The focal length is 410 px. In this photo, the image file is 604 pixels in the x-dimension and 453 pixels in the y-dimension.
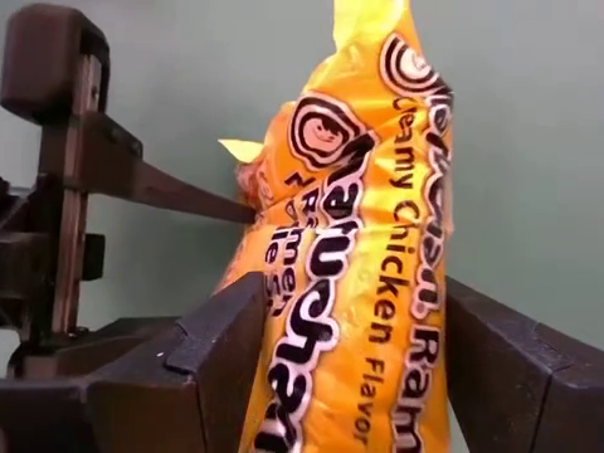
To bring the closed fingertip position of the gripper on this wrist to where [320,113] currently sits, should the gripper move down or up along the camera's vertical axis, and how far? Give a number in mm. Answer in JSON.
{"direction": "up", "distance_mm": 46}

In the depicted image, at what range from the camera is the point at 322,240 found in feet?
0.295

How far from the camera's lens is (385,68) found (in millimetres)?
91

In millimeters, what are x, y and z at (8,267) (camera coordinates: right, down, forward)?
(-101, 14, 142)

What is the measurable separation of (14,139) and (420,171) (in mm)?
342

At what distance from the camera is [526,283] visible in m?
0.126

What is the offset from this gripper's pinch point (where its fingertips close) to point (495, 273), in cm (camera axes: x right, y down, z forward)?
(4.9, -0.3, 2.3)

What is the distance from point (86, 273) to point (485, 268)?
0.531 feet

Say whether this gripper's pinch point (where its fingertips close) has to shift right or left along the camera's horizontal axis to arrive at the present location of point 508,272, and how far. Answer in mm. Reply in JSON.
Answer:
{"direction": "right", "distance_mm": 53}

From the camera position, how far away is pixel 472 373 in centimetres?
7.8

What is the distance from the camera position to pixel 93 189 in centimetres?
16.4

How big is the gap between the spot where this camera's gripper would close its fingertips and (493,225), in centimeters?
5.8

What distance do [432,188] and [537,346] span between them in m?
0.036

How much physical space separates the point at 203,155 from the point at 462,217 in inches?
5.11

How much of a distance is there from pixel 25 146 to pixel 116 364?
31.2cm

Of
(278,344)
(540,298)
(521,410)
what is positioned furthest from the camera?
(540,298)

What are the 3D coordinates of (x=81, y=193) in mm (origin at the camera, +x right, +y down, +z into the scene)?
(-89, -13, 166)

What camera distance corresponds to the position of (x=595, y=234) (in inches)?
4.62

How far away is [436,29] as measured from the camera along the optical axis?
0.484ft

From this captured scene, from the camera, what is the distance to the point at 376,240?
8.3 centimetres

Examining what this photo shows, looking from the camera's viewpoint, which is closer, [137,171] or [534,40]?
[534,40]

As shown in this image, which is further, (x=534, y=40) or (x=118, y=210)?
(x=118, y=210)

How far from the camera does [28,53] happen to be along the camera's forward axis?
0.487 ft

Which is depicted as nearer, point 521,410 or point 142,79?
point 521,410

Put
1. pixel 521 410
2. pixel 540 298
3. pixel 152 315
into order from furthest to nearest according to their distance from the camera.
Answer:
pixel 152 315 > pixel 540 298 > pixel 521 410

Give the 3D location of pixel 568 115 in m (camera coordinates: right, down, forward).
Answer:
(0.083, -0.035, 0.123)

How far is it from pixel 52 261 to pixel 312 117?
0.402ft
